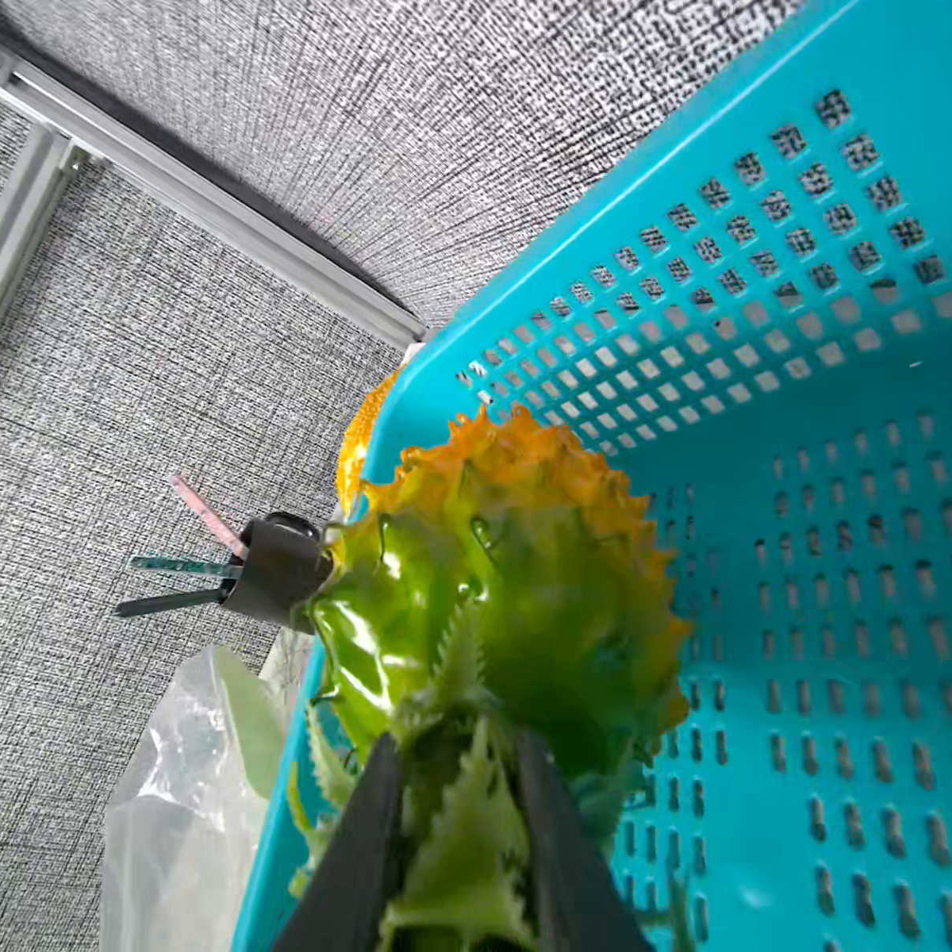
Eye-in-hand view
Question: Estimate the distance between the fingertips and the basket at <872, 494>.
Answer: 15.3 centimeters

